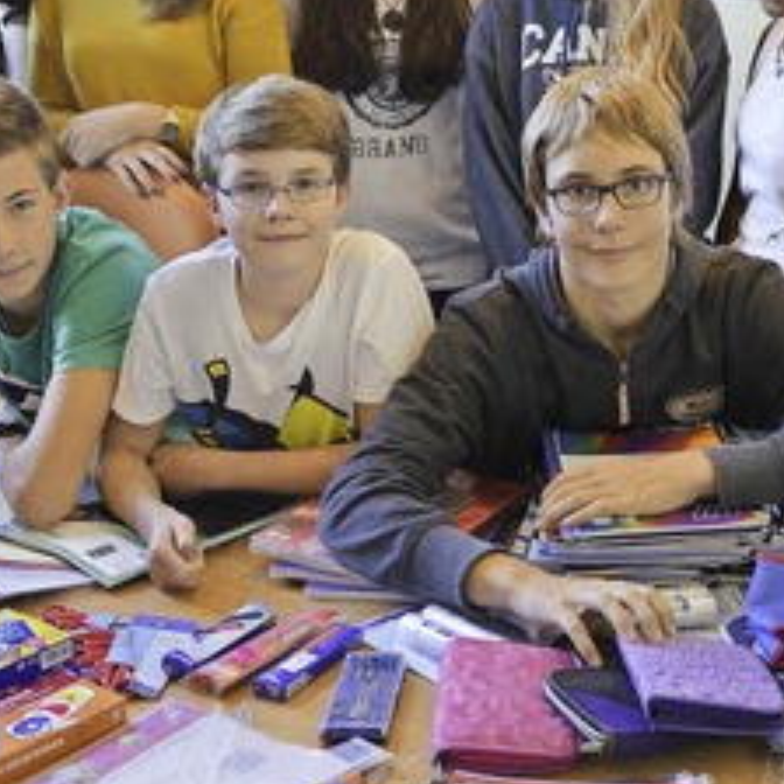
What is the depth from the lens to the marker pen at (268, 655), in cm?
155.9
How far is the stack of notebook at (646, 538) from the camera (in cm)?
164.6
